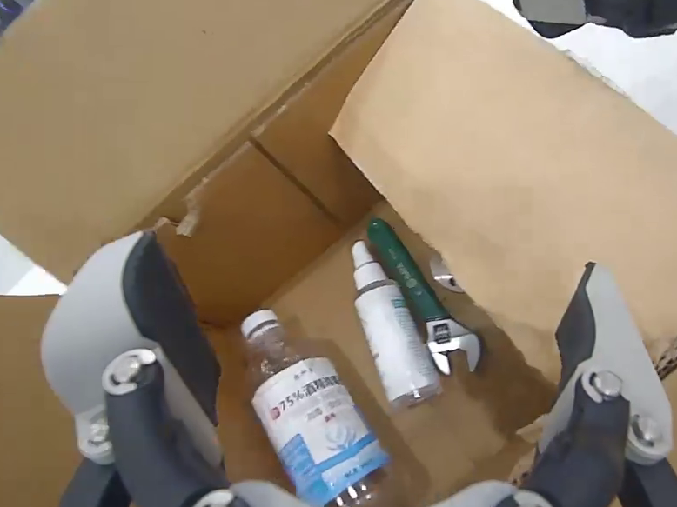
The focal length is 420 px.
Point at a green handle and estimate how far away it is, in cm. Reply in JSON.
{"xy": [391, 250], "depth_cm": 34.3}
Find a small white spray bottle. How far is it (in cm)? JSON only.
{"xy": [406, 368], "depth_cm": 30.1}
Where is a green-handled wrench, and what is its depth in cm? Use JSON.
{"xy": [449, 336], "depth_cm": 31.1}
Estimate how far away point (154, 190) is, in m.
0.266
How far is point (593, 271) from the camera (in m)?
0.111
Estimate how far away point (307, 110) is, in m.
0.276
